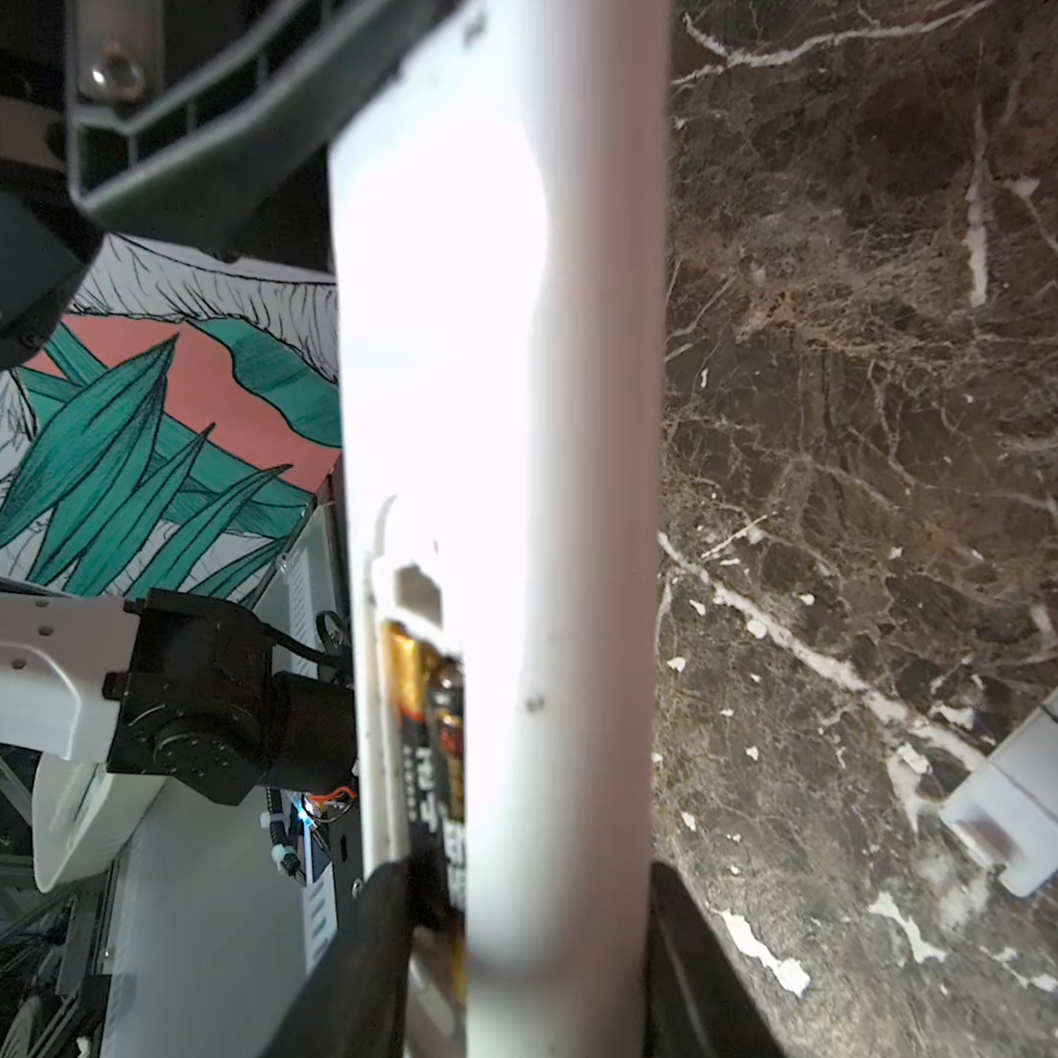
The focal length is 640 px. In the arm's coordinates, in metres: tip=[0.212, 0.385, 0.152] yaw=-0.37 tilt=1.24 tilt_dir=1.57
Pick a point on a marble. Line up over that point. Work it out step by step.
Marble: pixel (1052, 347)
Going straight down, the gripper lands at: (886, 947)
Error right in the image: about 0.098 m
Error up in the image: about 0.141 m
Image right, in the arm's axes = (cos(yaw), sin(yaw)) = (cos(-0.37), sin(-0.37)) = (0.932, -0.362)
Image up, in the arm's axes = (-sin(yaw), cos(yaw)) = (0.362, 0.932)
Move = error right * image right + error up * image up = 0.098 * (0.932, -0.362) + 0.141 * (0.362, 0.932) = (0.142, 0.096) m
New position = tip + move = (0.212, 0.385) + (0.142, 0.096) = (0.354, 0.481) m
Distance to move = sqrt(0.142^2 + 0.096^2) = 0.171 m
Lined up before the move (within 0.02 m)? 0.171 >= 0.02, so no
